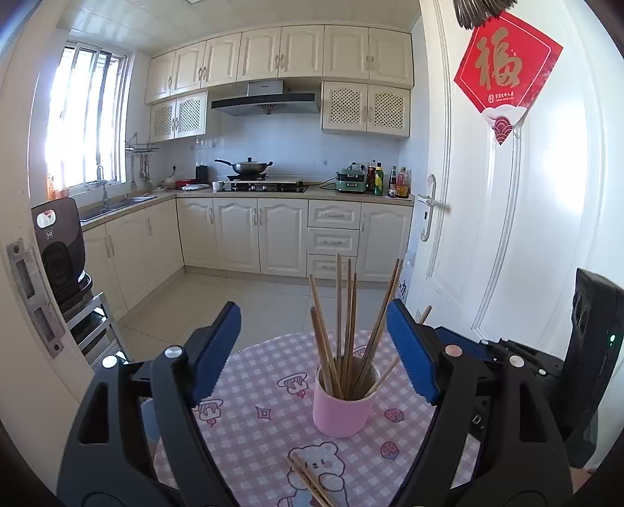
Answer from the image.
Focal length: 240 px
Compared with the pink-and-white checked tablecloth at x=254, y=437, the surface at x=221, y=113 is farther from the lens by six feet.
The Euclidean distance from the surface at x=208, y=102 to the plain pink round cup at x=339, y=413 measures eight feet.
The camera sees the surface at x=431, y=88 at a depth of two feet.
